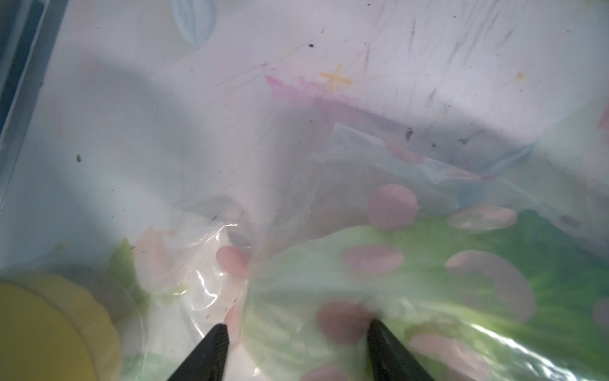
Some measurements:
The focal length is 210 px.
the yellow ribbed cup at x=49, y=329 relative offset (hand frame) - Left: 5 in, down: 0 in and forward: 0 in.
